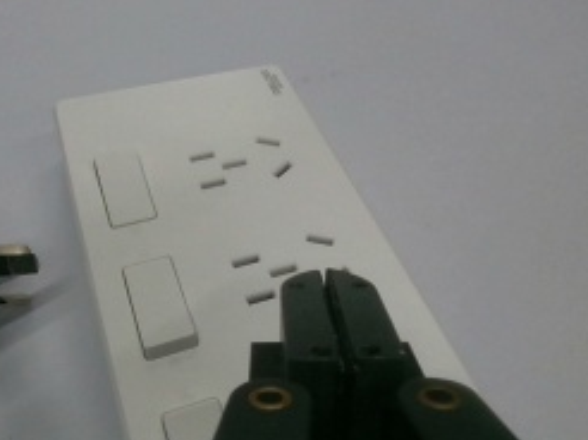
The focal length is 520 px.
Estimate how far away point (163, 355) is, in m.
0.13
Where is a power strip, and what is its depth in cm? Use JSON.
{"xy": [218, 204], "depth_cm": 15.8}
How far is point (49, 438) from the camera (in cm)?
14.1
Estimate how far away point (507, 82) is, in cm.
24.3
